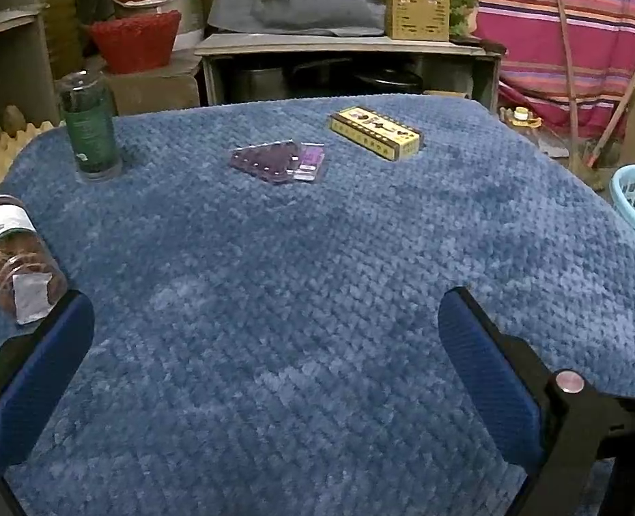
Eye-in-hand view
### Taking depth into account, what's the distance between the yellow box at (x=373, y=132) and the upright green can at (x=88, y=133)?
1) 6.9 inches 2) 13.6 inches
2

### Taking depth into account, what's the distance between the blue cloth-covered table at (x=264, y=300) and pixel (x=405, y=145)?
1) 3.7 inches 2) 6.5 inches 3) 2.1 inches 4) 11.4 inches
4

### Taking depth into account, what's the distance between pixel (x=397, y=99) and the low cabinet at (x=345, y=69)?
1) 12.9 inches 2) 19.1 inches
2

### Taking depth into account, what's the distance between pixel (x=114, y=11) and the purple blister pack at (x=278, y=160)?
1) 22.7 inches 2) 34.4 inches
2

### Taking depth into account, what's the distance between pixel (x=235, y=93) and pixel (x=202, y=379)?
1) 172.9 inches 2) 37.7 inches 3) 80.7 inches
2

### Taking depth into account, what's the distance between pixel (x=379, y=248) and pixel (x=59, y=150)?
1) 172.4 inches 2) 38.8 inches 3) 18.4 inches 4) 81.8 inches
3

